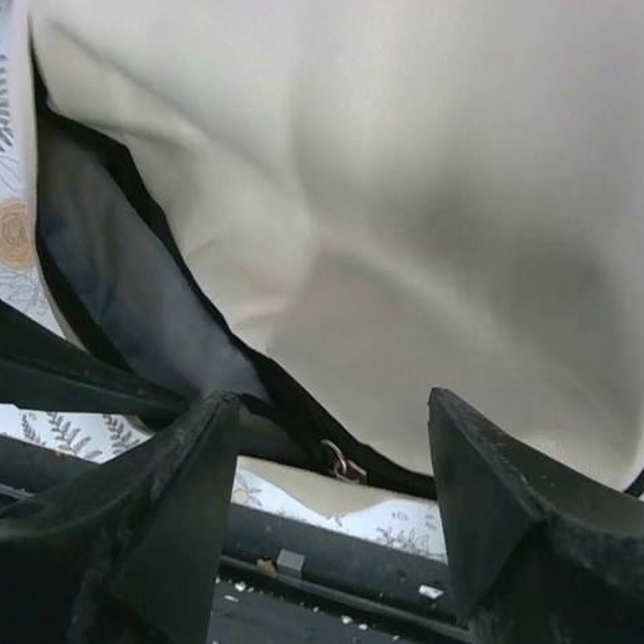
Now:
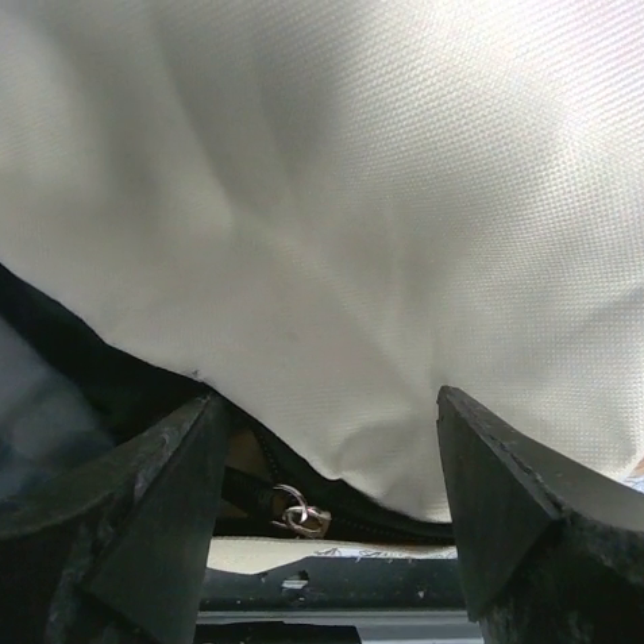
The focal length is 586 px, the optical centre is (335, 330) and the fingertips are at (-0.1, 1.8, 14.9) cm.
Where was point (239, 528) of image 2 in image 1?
[304, 466]
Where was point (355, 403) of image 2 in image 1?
[394, 385]
